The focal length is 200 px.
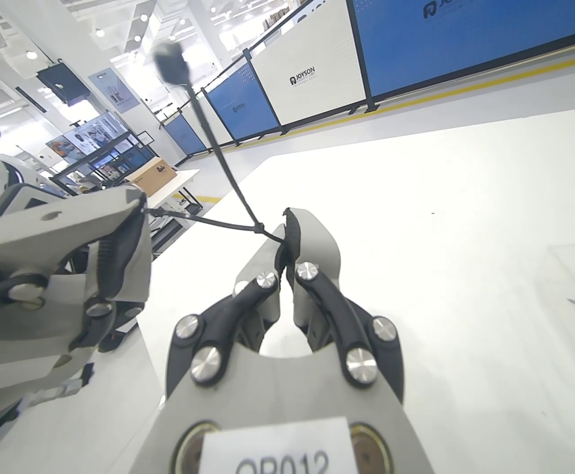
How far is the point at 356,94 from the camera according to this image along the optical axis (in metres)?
2.024

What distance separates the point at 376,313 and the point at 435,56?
6.973 ft

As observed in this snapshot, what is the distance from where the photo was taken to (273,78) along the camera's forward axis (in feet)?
7.506

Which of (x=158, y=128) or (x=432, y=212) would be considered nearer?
(x=432, y=212)

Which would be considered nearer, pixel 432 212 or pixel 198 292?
pixel 432 212

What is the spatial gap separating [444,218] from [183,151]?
4.724m

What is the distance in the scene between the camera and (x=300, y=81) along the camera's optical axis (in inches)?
85.91

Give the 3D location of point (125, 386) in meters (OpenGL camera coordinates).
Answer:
(-0.884, -0.827, -1.005)

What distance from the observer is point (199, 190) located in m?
2.649

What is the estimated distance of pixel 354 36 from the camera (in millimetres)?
1682

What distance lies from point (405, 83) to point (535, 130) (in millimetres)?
1929

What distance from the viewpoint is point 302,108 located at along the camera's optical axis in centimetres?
240.8

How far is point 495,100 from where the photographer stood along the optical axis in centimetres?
130.5

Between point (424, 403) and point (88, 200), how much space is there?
24.7 cm

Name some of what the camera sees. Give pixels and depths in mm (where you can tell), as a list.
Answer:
- bench (426, 201): 282 mm
- zip tie (233, 184)

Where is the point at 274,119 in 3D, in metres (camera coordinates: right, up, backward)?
(-0.362, 1.401, -2.721)

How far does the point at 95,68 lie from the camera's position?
2.714 meters
